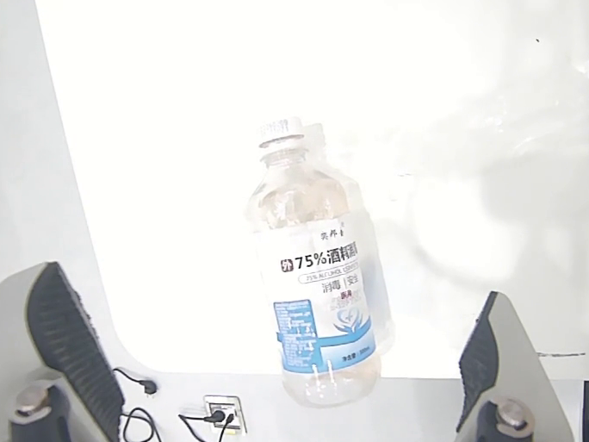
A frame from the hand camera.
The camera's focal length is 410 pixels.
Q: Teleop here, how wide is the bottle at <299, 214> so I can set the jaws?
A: 0.060 m
